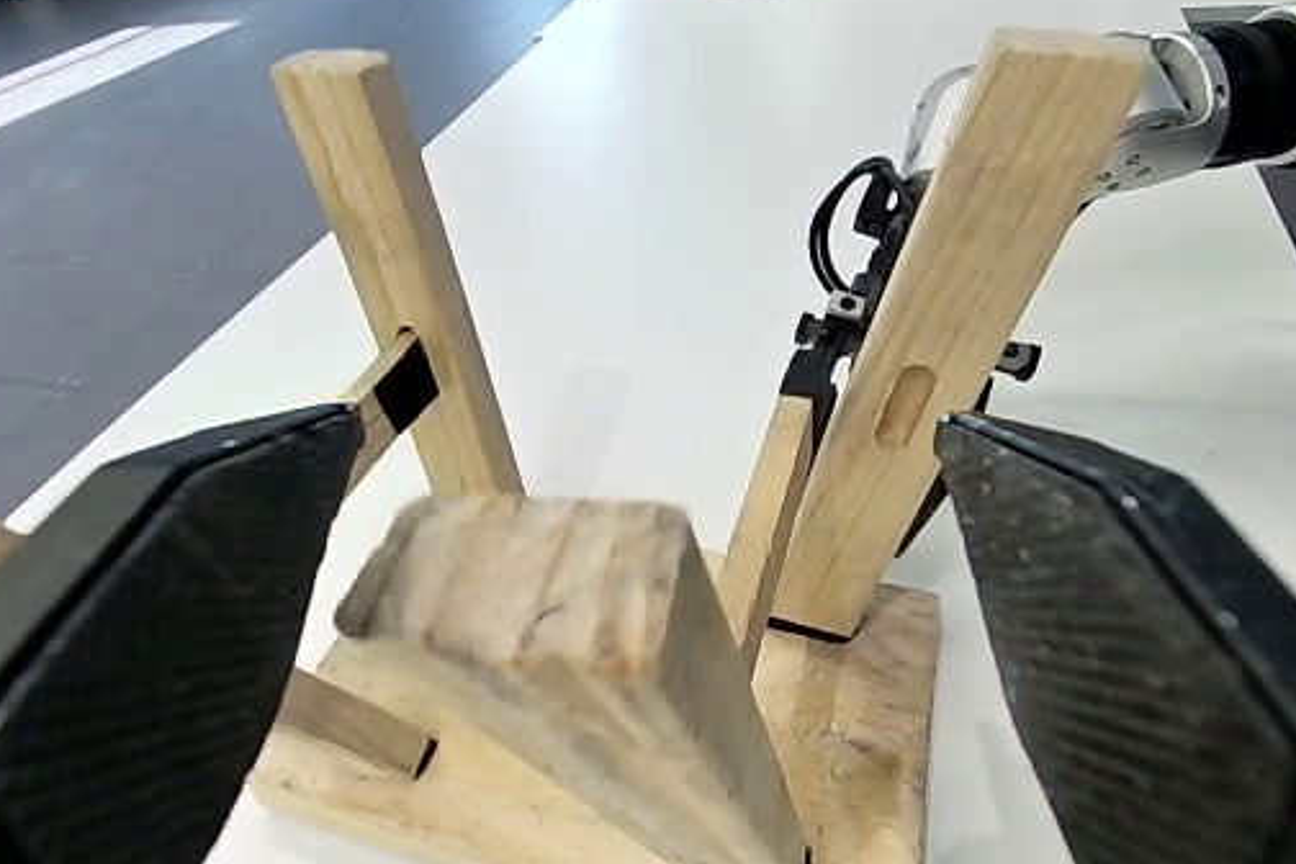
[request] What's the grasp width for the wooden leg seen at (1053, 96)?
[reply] Roughly 3.3 cm.
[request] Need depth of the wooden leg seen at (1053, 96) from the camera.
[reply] Roughly 17.0 cm.
